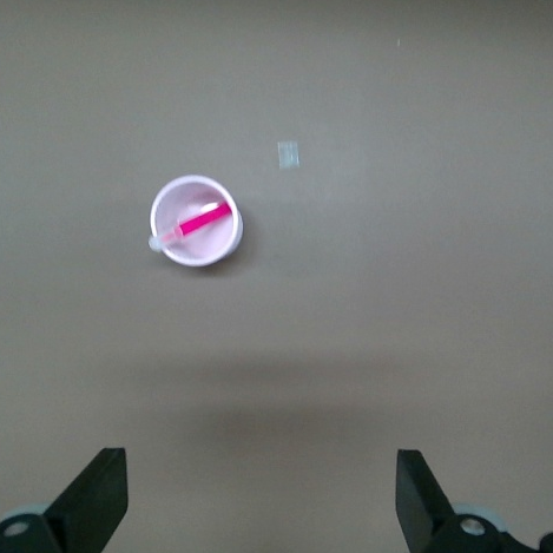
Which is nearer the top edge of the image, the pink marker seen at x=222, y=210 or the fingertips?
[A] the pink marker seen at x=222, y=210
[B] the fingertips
A
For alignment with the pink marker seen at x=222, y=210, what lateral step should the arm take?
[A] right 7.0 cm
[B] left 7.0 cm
B
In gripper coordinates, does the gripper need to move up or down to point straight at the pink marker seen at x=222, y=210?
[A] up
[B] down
A
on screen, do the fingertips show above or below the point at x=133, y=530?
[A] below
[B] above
B
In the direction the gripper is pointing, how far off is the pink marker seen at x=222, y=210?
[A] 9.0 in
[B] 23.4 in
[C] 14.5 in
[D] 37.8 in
C
